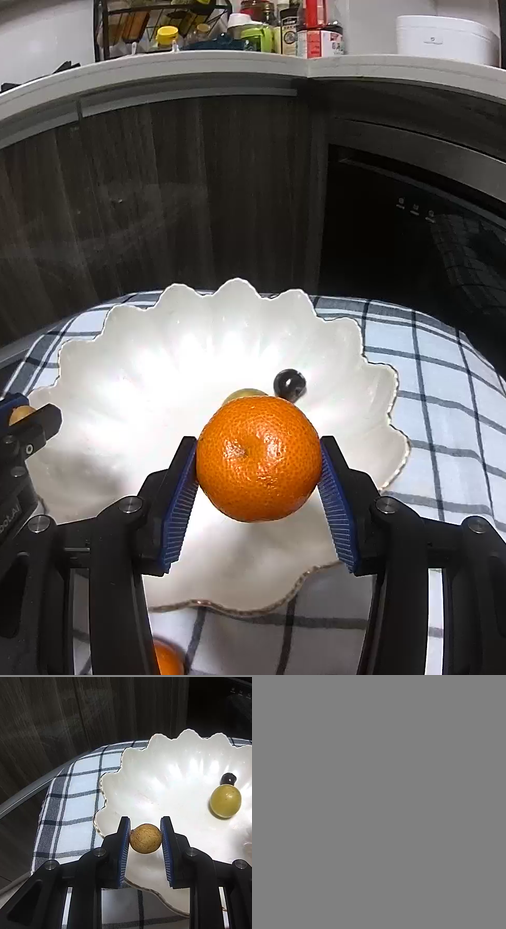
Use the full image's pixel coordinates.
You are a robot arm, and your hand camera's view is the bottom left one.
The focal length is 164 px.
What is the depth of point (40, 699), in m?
0.277
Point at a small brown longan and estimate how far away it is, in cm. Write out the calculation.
Location: (145, 838)
Edges: (131, 847), (160, 830)
Span in pixels = sqrt((160 - 131)^2 + (847 - 830)^2) = 34 px
True span ≈ 2.2 cm
Distance from the camera = focal length * true span / span in pixels = 164 * 2.2 / 34 = 10.6 cm
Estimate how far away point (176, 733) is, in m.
0.707
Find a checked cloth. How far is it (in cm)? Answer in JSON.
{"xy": [72, 800], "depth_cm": 26.1}
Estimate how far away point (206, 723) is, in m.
0.560
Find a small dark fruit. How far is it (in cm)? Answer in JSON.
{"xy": [228, 779], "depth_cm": 25.1}
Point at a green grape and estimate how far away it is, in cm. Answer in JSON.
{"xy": [225, 800], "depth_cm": 20.2}
